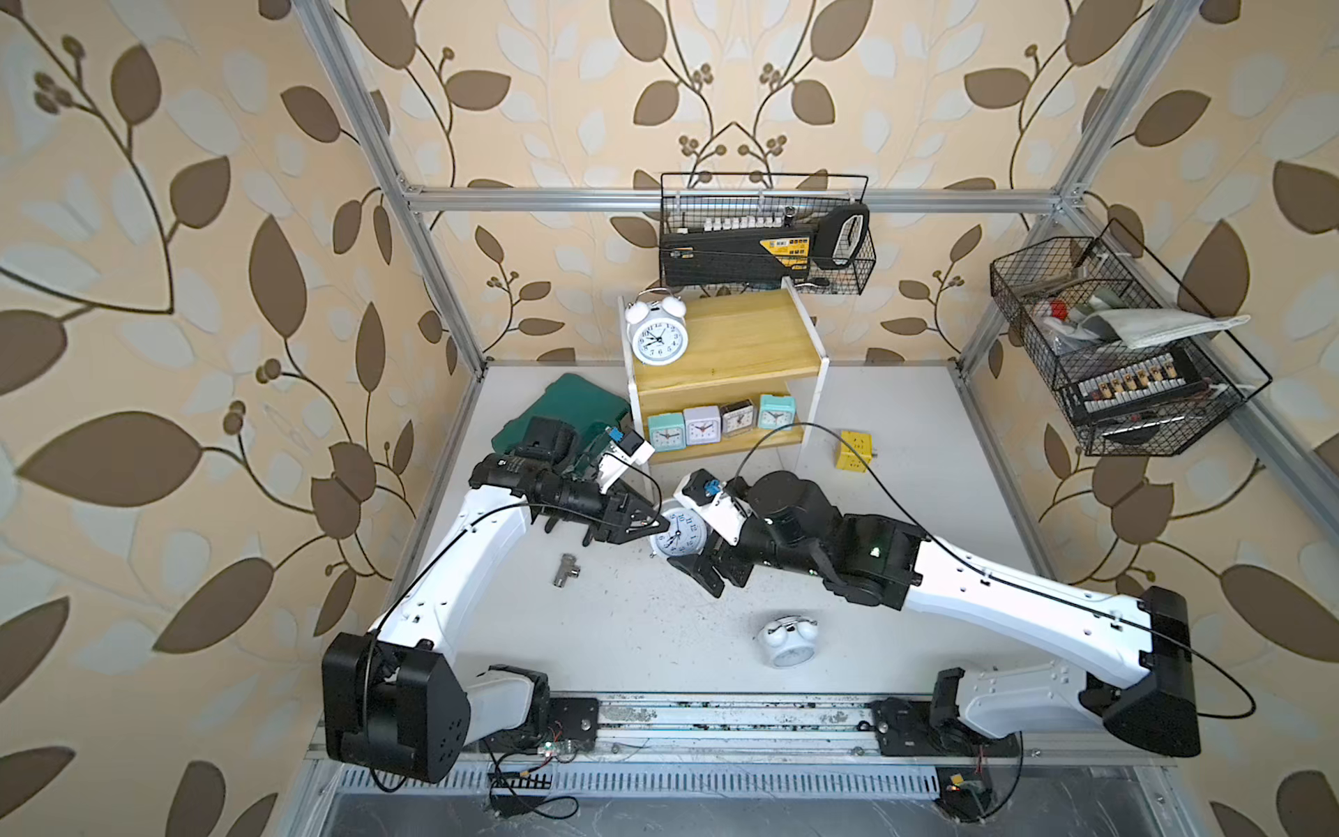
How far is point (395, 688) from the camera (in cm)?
45.5
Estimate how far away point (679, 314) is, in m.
0.71
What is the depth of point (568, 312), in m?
1.15
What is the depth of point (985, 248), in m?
1.02
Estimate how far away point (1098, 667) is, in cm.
42.5
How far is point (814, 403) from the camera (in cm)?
81.4
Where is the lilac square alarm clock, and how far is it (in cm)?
(703, 424), 86.0 cm
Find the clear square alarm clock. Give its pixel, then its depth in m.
(736, 418), 0.875 m
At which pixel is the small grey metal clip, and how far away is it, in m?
(568, 567), 0.899 m
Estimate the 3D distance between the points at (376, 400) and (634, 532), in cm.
53.8
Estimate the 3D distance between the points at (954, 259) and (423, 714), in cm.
113.4
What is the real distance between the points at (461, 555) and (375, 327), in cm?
61.1
